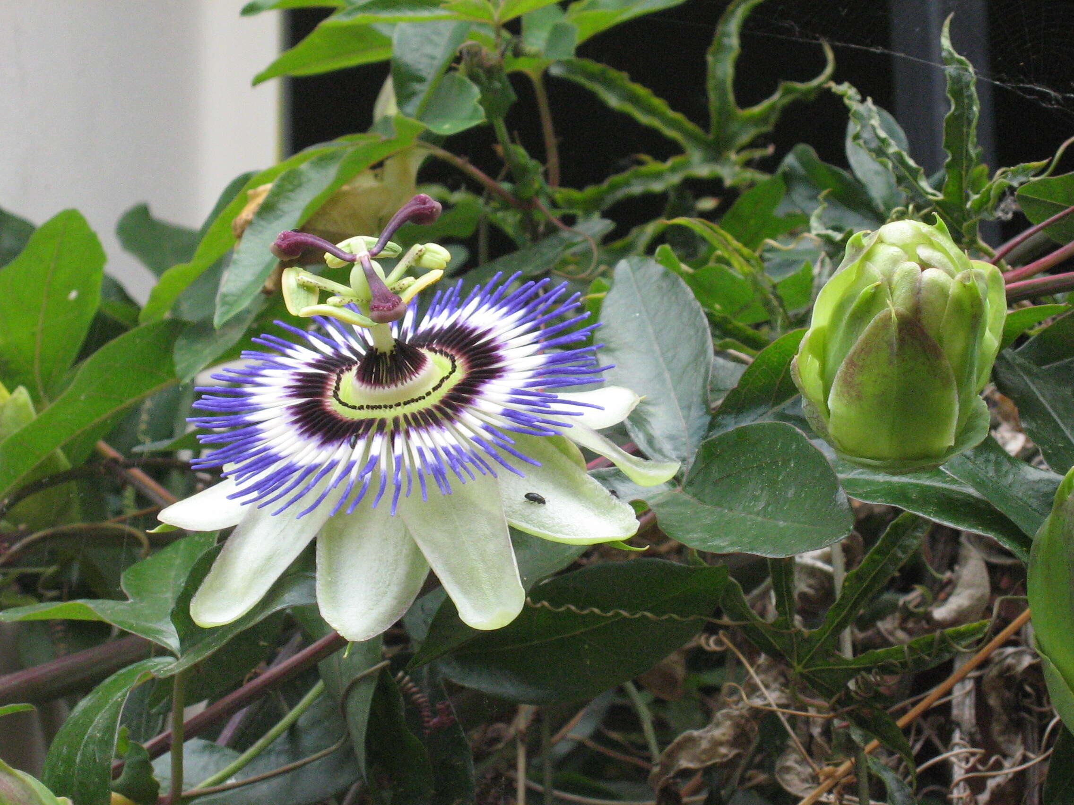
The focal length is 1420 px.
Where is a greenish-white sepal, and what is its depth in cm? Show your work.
Position in the image: (468, 550)
Endpoints: (434, 492), (505, 625)
Apparent size = √((505 − 434)² + (625 − 492)²) = 151 px
Physical size ≈ 2.1 cm
Depth = focal length × physical size / apparent size = 1420 × 2.1 / 151 = 19.7 cm
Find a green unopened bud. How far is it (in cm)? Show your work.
Position in the image: (901, 349)
Endpoints: (875, 467), (938, 218)
Apparent size = √((938 − 875)² + (467 − 218)²) = 257 px
Physical size ≈ 3.4 cm
Depth = focal length × physical size / apparent size = 1420 × 3.4 / 257 = 18.8 cm
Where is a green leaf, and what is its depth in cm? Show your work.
Position in the image: (591, 636)
Endpoints: (455, 680), (726, 575)
Apparent size = √((726 − 455)² + (680 − 575)²) = 291 px
Physical size ≈ 4.8 cm
Depth = focal length × physical size / apparent size = 1420 × 4.8 / 291 = 23.4 cm
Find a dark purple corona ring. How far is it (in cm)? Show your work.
Position in the image: (400, 400)
Endpoints: (196, 462), (593, 349)
Apparent size = √((593 − 196)² + (462 − 349)²) = 413 px
Physical size ≈ 6.6 cm
Depth = focal length × physical size / apparent size = 1420 × 6.6 / 413 = 22.7 cm
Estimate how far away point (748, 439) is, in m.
0.21
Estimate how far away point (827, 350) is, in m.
0.19
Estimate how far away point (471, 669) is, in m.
0.24
